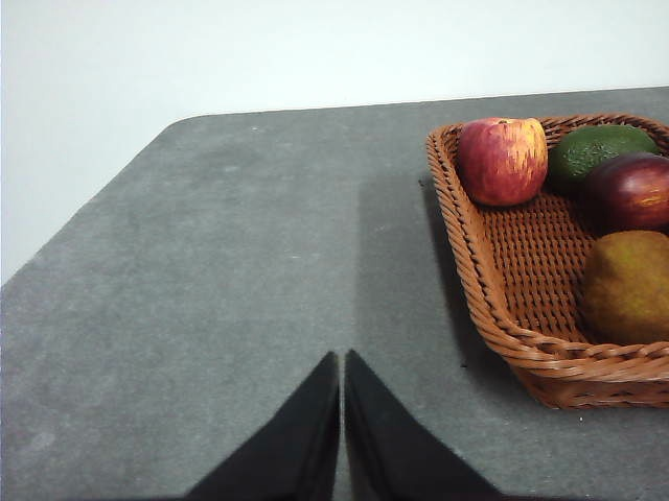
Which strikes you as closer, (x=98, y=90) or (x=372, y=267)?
(x=372, y=267)

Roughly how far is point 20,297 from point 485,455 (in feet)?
1.12

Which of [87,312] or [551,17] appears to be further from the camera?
[551,17]

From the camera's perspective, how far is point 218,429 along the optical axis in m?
0.25

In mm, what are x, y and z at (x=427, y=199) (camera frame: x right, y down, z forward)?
(79, -48, 444)

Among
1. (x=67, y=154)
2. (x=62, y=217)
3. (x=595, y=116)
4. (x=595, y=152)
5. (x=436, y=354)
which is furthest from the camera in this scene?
(x=62, y=217)

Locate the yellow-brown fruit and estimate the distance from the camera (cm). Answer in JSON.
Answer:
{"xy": [627, 285], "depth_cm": 23.8}

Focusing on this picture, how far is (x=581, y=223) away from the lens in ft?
1.20

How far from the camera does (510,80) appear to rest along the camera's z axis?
0.69 m

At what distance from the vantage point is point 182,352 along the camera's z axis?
0.30 meters

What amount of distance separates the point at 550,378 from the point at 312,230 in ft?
0.82

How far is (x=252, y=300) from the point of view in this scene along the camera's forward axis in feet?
1.10

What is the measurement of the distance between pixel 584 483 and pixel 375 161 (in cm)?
38.7

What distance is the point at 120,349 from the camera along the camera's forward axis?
0.30 m

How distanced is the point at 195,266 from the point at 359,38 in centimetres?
43.8

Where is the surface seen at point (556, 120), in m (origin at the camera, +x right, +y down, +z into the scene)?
(0.188, -0.115, 0.419)

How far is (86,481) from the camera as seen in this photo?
227 millimetres

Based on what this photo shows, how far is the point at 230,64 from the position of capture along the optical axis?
677 mm
